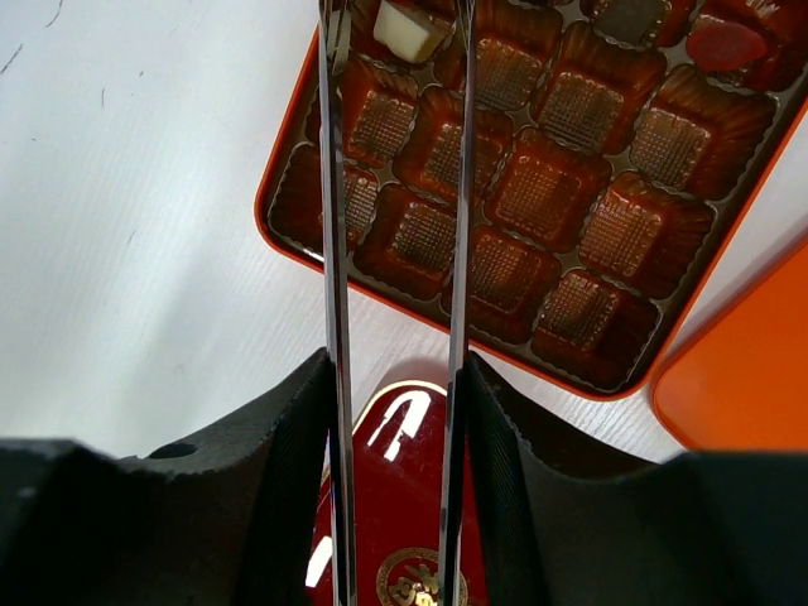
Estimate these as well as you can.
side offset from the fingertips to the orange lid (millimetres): right by 163
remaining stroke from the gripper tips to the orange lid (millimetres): 41
